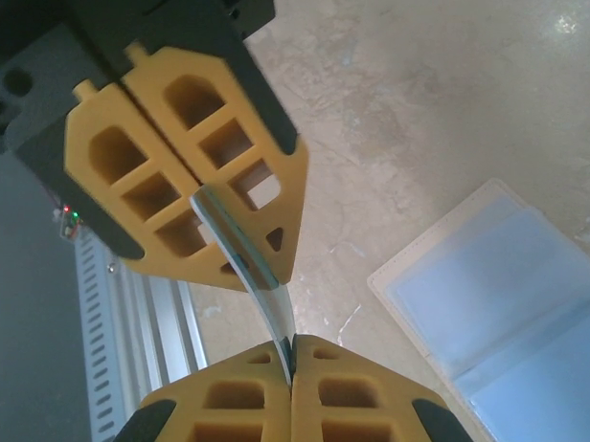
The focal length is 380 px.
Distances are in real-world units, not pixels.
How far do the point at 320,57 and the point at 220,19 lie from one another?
288 millimetres

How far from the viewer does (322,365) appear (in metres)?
0.075

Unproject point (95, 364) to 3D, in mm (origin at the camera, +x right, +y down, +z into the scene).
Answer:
(-183, 132, 342)

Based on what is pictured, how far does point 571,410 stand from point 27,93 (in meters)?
0.249

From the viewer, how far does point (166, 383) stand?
300mm

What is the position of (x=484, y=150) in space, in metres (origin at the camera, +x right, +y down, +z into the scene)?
(0.125, -0.046, 0.249)

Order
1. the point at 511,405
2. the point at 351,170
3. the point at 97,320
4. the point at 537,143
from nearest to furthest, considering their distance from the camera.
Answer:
the point at 511,405, the point at 537,143, the point at 351,170, the point at 97,320

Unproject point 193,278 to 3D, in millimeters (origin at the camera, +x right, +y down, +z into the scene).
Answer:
(-25, 14, 92)

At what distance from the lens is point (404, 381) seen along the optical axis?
2.75 inches

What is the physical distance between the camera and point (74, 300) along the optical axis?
389 mm

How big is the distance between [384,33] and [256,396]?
32.3 centimetres

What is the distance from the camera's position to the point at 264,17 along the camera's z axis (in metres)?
0.131

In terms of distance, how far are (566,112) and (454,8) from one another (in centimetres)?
12.5

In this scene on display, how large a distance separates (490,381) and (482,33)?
0.240 m

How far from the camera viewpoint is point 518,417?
192mm

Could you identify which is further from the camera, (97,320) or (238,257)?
(97,320)

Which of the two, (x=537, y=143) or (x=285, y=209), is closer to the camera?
(x=285, y=209)

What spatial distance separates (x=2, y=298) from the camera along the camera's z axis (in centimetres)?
44.3

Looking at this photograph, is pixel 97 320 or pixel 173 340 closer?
pixel 173 340

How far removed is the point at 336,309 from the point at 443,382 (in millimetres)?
78

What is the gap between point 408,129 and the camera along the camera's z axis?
278 mm

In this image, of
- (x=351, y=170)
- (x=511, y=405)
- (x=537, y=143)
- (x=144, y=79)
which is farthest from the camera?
(x=351, y=170)

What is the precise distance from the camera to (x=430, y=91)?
28.1 cm
